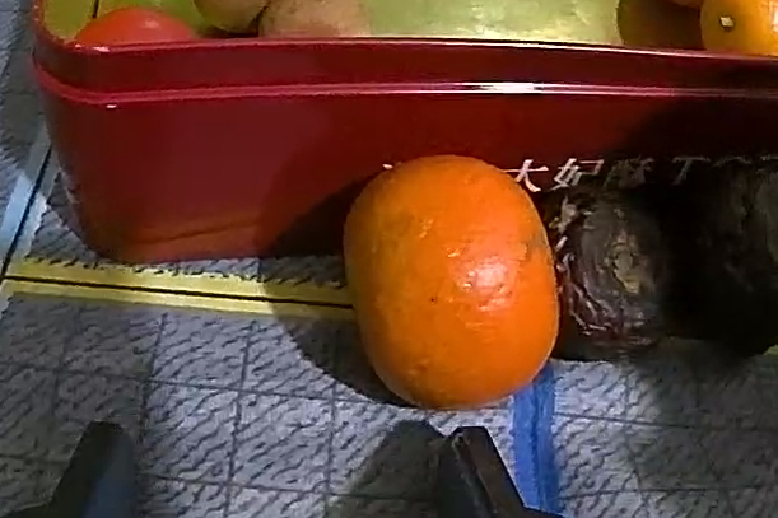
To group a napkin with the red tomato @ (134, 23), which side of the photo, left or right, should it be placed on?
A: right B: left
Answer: B
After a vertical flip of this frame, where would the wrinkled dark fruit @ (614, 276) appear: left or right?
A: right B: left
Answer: A
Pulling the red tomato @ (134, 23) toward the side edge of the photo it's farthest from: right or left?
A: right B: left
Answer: A
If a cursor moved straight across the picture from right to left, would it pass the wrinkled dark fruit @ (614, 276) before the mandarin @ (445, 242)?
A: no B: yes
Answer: B
